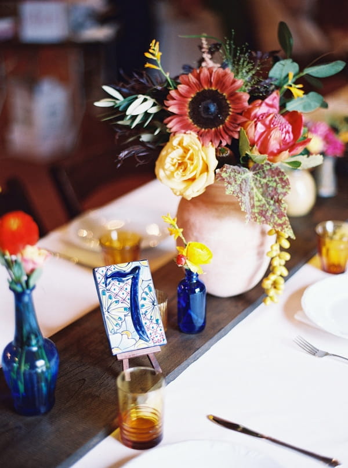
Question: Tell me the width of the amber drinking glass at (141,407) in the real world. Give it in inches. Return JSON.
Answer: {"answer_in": 2.4}

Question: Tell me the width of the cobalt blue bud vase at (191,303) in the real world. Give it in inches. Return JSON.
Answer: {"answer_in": 1.8}

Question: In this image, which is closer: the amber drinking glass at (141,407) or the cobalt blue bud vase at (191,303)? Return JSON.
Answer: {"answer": "amber drinking glass"}

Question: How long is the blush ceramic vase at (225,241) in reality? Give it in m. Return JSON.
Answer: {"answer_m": 0.178}

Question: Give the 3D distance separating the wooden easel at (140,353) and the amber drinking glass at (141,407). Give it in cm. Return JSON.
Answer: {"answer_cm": 14.6}

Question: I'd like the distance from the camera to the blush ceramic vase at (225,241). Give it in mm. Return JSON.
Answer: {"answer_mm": 1430}

